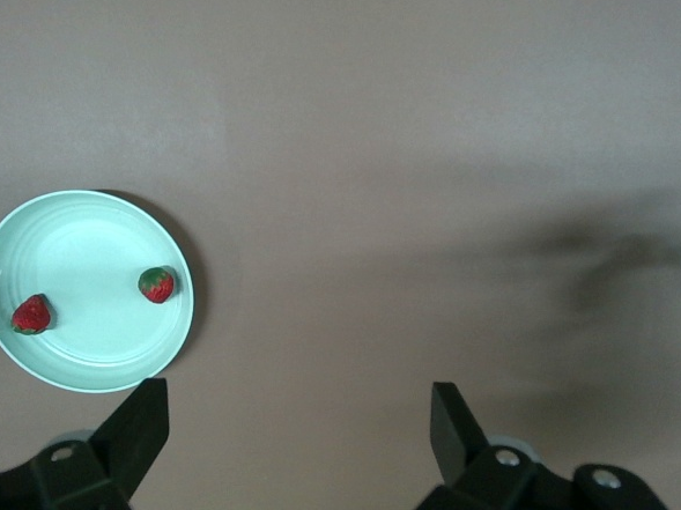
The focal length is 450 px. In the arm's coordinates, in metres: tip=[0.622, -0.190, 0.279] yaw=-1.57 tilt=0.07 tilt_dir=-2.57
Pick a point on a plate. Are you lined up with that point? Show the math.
Plate: at (83, 243)
Where the gripper would land: (307, 258)
Offset right in the image ≈ -0.213 m
Offset up in the image ≈ 0.023 m
Image right, in the arm's axes = (cos(yaw), sin(yaw)) = (cos(-1.57), sin(-1.57)) = (0.001, -1.000)
Image up, in the arm's axes = (-sin(yaw), cos(yaw)) = (1.000, 0.001)
Move = offset right * image right + offset up * image up = -0.213 * (0.001, -1.000) + 0.023 * (1.000, 0.001) = (0.023, 0.213) m
New position = tip + move = (0.622, -0.190) + (0.023, 0.213) = (0.645, 0.023) m
Distance to move = sqrt(0.023^2 + 0.213^2) = 0.214 m
Lined up (within 0.02 m)? 0.214 >= 0.02, so no
